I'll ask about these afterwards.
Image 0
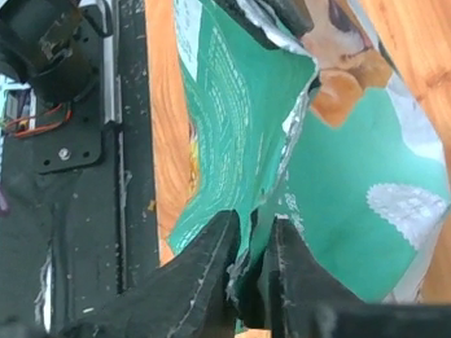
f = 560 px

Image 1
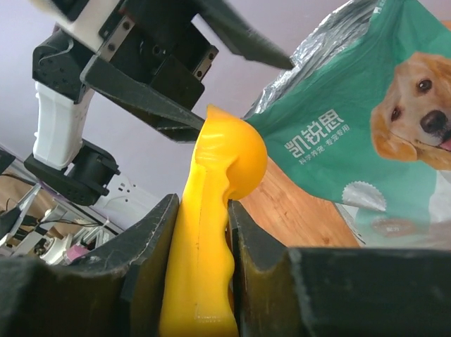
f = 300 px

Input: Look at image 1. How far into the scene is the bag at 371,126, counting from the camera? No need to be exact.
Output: about 307 millimetres
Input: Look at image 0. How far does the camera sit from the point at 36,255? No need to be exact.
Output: about 523 millimetres
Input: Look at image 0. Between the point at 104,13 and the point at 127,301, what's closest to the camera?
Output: the point at 127,301
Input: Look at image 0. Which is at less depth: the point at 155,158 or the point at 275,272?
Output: the point at 275,272
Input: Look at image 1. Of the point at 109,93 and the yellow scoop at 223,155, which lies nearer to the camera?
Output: the yellow scoop at 223,155
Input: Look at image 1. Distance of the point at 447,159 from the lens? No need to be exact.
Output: about 294 millimetres
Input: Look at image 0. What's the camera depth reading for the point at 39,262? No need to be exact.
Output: about 519 millimetres
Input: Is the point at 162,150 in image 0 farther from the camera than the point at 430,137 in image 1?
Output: yes
